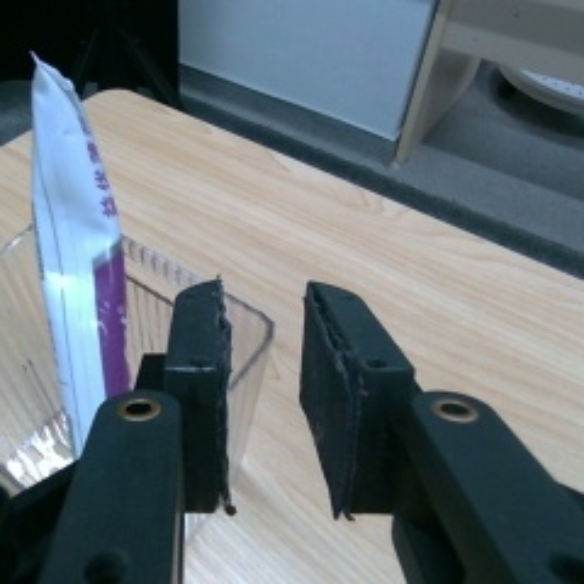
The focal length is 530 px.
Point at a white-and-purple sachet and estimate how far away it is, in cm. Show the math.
Location: (74, 281)
Endpoints: (40, 256), (120, 247)
Size in pixels = √((120 − 40)² + (256 − 247)²) = 81 px
Physical size ≈ 3.1 cm
Distance from the camera = focal length × physical size ÷ size in pixels = 530 × 3.1 ÷ 81 = 20.3 cm
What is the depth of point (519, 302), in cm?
33.9
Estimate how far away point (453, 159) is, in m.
1.443
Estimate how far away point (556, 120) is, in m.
1.578
